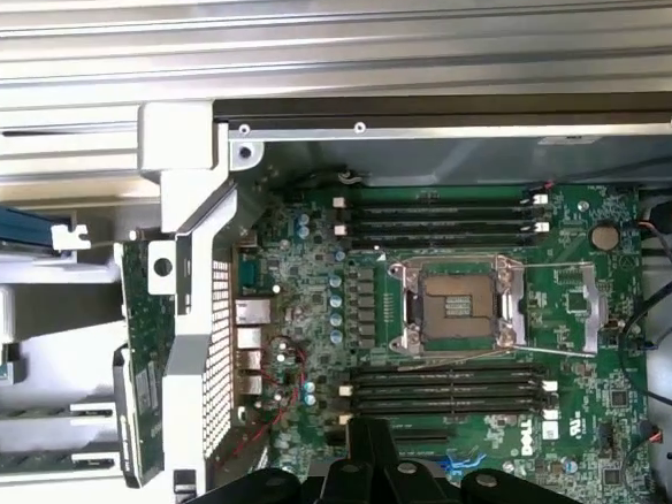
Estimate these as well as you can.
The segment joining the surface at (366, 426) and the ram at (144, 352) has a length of 19.5 cm.
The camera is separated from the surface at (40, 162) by 36.7 cm.
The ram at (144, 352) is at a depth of 28.5 cm.
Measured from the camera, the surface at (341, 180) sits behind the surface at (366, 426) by 18.5 cm.
